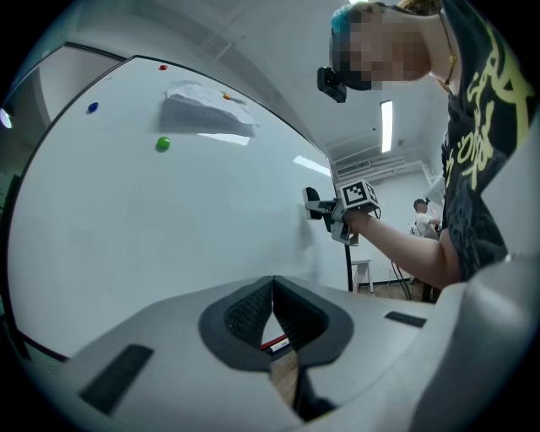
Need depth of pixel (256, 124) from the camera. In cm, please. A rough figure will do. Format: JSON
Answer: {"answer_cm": 37}
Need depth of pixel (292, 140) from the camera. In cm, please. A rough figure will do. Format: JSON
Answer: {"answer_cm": 55}
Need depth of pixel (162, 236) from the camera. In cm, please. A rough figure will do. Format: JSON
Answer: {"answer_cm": 18}
